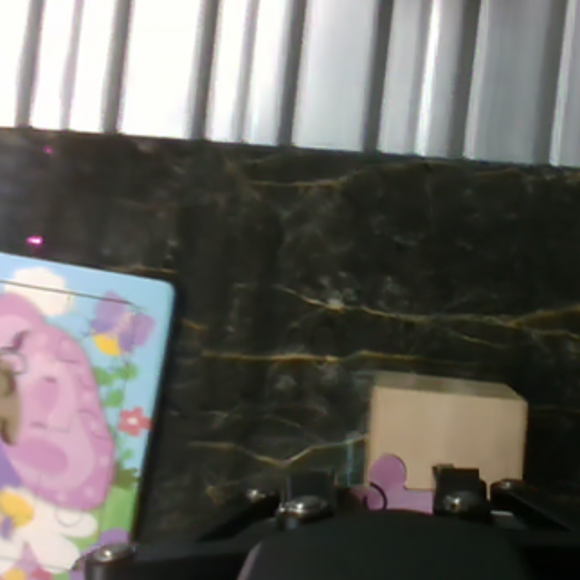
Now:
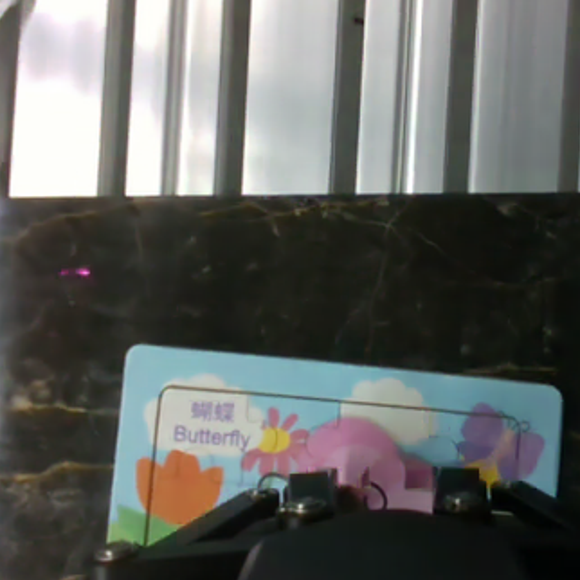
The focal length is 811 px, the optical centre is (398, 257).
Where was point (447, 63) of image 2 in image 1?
[114, 38]
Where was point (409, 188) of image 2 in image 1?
[77, 128]
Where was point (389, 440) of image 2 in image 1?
[40, 313]
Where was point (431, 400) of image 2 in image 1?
[74, 286]
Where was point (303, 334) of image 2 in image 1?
out of view
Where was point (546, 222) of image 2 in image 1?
[177, 161]
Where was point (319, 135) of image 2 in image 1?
[12, 84]
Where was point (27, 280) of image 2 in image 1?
out of view
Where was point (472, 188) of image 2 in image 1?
[125, 132]
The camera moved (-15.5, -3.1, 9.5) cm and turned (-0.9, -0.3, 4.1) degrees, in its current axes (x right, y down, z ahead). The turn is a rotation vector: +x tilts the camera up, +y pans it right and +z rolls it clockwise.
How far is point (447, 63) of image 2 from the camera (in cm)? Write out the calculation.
Match in image 1: (114, 38)
Lens distortion: small
With the camera's turn undone = (114, 38) rotated by (0.9, 0.3, -4.1) degrees = (102, 46)
Parallax in x = 102 - 447 = -345 px
Pixels from centre = 102 - 398 = -296 px
Depth = (focal length * move right - pixels from centre * move ahead) / parallax = (811 * (-15.5) - (-296) * 9.5) / (-345) = (-12570.5 - (-2812)) / (-345) = -9758.5 / (-345) = 28.3 cm
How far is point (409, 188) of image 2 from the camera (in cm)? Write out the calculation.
Match in image 1: (77, 128)
Lens distortion: small
With the camera's turn undone = (77, 128) rotated by (0.9, 0.3, -4.1) degrees = (72, 138)
Parallax in x = 72 - 409 = -337 px
Pixels from centre = 72 - 398 = -326 px
Depth = (focal length * move right - pixels from centre * move ahead) / parallax = (811 * (-15.5) - (-326) * 9.5) / (-337) = (-12570.5 - (-3097)) / (-337) = -9473.5 / (-337) = 28.1 cm
